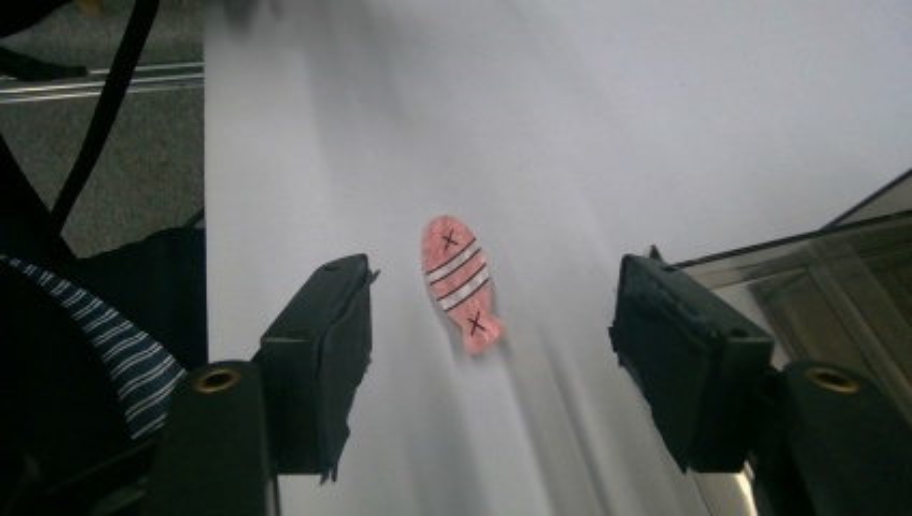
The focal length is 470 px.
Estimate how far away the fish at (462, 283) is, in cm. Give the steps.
Physical size ≈ 2.2 cm
Opposite edges: (431, 293), (489, 276)
Size in the image = √((489 − 431)² + (293 − 276)²) = 60 px
Distance = focal length × physical size ÷ size in the image = 470 × 2.2 ÷ 60 = 17.2 cm
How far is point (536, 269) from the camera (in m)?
0.18
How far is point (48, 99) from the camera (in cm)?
100.6
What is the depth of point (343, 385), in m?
0.08
